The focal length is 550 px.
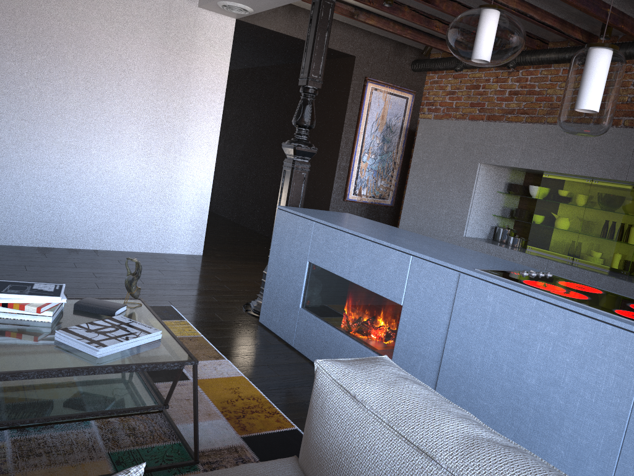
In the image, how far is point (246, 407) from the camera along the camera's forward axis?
255 cm

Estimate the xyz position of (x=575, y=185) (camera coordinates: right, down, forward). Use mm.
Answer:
(2238, -484, 4754)

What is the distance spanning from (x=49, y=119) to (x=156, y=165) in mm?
1001

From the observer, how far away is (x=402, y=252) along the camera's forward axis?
2.67 metres

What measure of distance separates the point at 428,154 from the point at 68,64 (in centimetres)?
354

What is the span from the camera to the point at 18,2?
4477mm

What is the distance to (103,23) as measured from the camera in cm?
484

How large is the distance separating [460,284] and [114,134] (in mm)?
3878

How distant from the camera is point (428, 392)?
1.40 meters

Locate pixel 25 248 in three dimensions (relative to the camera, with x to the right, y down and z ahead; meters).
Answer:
(-2.56, 0.06, 4.81)

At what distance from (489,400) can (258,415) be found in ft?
3.33

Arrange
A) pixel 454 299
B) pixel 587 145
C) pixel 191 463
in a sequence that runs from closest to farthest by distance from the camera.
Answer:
pixel 191 463 → pixel 454 299 → pixel 587 145

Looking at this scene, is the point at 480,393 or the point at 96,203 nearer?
the point at 480,393

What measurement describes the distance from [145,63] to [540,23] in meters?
3.51

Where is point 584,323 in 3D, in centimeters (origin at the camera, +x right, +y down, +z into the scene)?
(92, 28, 188)

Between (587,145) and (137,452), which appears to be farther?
(587,145)

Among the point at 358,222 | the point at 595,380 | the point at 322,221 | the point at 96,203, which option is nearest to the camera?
the point at 595,380

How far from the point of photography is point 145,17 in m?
5.01

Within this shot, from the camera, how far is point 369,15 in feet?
18.1

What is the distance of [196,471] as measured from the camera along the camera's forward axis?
6.55 ft

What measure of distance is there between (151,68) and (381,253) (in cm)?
344

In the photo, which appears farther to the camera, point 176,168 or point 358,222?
point 176,168

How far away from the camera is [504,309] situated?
7.08 feet
